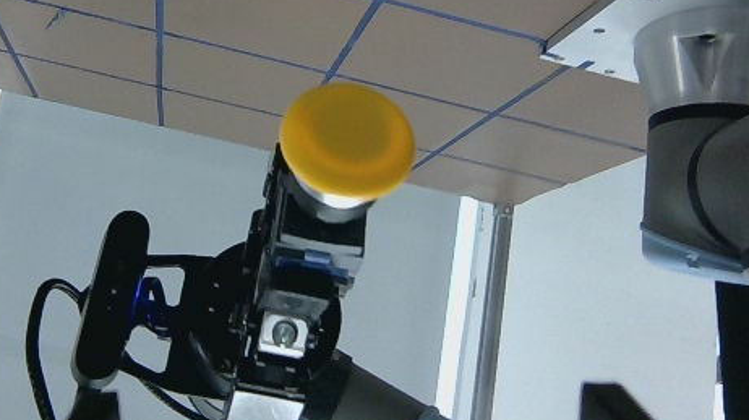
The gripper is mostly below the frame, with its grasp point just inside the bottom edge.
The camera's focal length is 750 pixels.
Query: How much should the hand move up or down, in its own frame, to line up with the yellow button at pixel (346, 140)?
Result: 3.7 cm up
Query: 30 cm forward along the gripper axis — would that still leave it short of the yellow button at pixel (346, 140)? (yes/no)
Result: no
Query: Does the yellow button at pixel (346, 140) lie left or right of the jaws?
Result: right
